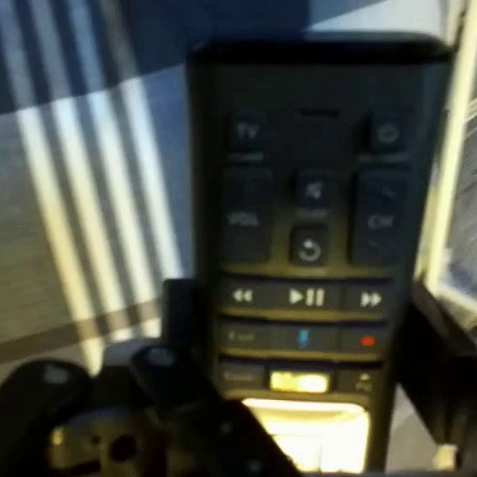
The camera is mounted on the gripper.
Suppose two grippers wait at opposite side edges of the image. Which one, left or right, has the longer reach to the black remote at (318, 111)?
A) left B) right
A) left

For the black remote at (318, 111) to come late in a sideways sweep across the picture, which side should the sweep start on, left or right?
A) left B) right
A) left

